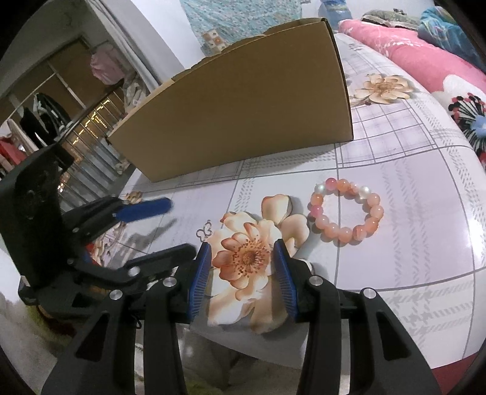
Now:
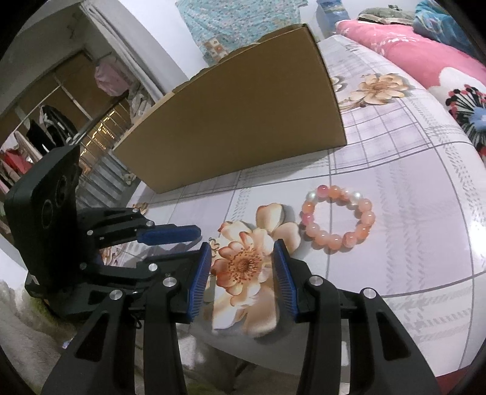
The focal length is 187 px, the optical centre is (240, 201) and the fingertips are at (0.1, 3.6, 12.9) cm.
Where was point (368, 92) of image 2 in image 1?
[373, 91]
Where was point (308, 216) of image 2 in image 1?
[317, 208]
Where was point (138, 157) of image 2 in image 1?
[132, 145]
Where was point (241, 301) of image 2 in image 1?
[248, 295]
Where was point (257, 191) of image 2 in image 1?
[261, 181]
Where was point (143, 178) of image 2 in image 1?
[138, 166]
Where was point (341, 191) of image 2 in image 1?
[350, 185]
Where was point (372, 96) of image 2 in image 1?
[377, 95]
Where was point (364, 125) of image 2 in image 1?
[369, 122]
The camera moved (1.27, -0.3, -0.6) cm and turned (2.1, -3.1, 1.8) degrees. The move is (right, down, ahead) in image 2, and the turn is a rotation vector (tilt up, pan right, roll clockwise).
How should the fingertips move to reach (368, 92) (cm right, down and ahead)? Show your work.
In image 1: (373, 91)
Lens distortion: too large to triangulate
Depth ≈ 16.0 cm
Right of the camera ≈ 15.8 cm
Down from the camera ≈ -13.3 cm
Offset = (right, down, depth) - fingertips = (15.8, -13.3, 16.0) - (0.1, 3.6, 12.9) = (15.7, -16.9, 3.1) cm
Between the fingers? no
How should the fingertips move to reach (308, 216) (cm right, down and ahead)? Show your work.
In image 1: (317, 208)
Lens distortion: small
Corrected for the turn = (317, 208) rotated by (-2.1, 3.1, -1.8) degrees = (330, 212)
Shift in x = 330 - 308 = 22 px
Pixels from centre = 330 - 240 = 90 px
Depth = (focal length · move right - pixels from centre · move ahead) / shift = (187 · 1.27 - 90 · (-0.6)) / 22 = (237.49 - (-54)) / 22 = 291.49 / 22 = 13.2 cm
Right of the camera ≈ 5.1 cm
Down from the camera ≈ 1.2 cm
Offset = (right, down, depth) - fingertips = (5.1, 1.2, 13.2) - (0.1, 3.6, 12.9) = (5.0, -2.4, 0.3) cm
Between the fingers? no
